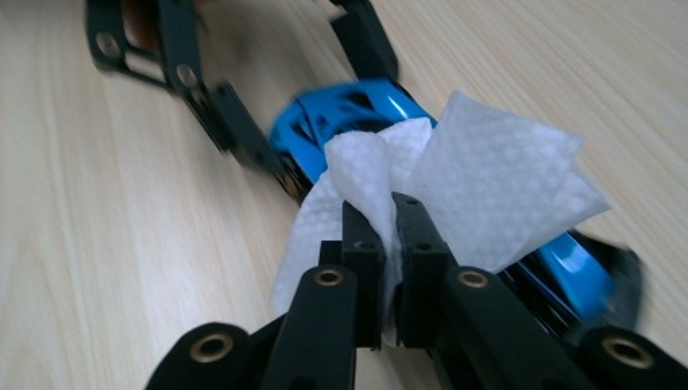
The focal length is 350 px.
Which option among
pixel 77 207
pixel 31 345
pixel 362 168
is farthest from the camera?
pixel 77 207

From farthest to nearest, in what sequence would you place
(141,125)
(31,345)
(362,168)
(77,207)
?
(141,125) > (77,207) > (31,345) > (362,168)

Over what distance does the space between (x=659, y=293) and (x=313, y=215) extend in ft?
0.496

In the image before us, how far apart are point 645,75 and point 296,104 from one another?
8.35 inches

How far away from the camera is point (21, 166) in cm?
15.1

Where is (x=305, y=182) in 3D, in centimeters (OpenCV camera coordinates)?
(-1.5, -0.5, 14.0)

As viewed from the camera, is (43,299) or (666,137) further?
(666,137)

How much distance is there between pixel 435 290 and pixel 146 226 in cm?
12.1

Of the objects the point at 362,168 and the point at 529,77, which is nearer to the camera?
the point at 362,168

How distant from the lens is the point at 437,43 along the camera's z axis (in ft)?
0.694

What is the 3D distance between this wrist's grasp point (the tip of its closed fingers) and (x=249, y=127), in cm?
5.7

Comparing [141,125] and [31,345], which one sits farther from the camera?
[141,125]

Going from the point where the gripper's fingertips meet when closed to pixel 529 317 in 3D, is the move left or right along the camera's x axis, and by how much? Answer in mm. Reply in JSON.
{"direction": "right", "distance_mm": 22}

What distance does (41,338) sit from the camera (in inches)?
4.73

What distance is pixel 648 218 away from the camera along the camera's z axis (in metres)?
0.163

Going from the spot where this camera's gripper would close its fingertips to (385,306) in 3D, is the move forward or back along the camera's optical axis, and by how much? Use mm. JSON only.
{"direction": "back", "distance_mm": 34}

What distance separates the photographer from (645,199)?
16.8 cm

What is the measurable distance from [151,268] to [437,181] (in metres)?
0.111

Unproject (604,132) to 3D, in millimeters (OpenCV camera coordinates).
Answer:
(139, -33, 187)

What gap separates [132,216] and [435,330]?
0.420 feet

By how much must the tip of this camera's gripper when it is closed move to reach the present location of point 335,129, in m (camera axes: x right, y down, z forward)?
(-0.012, -0.034, 0.037)

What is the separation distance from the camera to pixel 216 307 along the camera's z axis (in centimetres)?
13.0

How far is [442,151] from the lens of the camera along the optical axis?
10.4 centimetres

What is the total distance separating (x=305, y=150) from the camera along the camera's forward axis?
0.142 metres

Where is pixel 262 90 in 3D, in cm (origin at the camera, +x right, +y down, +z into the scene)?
(-4.2, -5.4, 18.3)

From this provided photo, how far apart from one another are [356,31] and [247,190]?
0.292 ft

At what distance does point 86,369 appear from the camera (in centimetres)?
11.7
